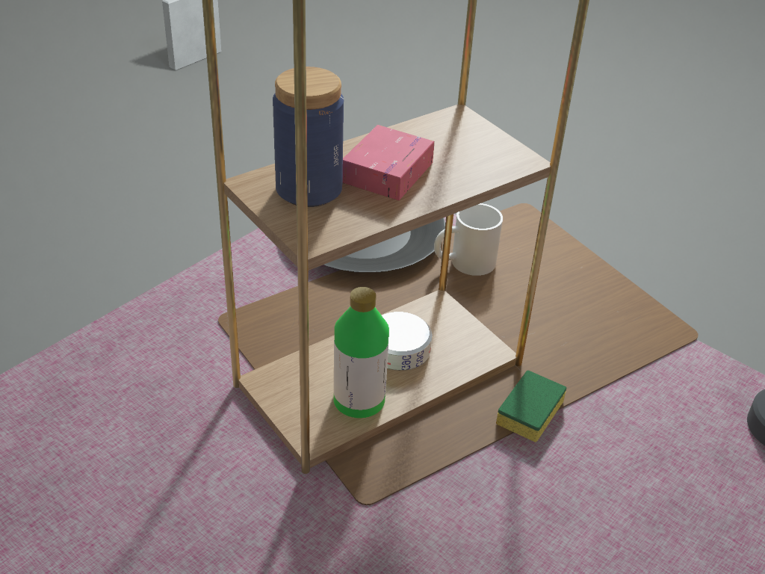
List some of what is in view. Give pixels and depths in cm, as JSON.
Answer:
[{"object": "mug", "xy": [474, 242], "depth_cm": 140.2}, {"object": "box", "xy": [388, 162], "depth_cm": 103.1}]

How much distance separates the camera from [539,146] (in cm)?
300.4

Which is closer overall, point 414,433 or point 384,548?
point 384,548

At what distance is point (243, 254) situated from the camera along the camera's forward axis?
146.1 centimetres

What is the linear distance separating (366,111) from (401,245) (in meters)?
1.724

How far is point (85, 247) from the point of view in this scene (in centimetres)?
251.2

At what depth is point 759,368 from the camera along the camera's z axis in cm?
226.2

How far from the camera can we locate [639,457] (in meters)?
1.181

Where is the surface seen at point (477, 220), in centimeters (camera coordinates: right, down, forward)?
(14.4, -10.2, 145.5)

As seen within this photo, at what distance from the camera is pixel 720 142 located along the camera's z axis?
120.95 inches

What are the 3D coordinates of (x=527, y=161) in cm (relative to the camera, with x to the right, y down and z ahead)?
(16.7, -14.5, 110.1)

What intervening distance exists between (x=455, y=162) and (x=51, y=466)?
593 mm

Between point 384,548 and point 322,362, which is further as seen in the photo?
point 322,362

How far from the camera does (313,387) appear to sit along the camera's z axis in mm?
1226

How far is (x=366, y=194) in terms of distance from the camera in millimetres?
1034

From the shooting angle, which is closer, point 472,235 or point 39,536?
point 39,536

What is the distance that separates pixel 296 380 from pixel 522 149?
410 mm

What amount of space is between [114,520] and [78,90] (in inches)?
93.73
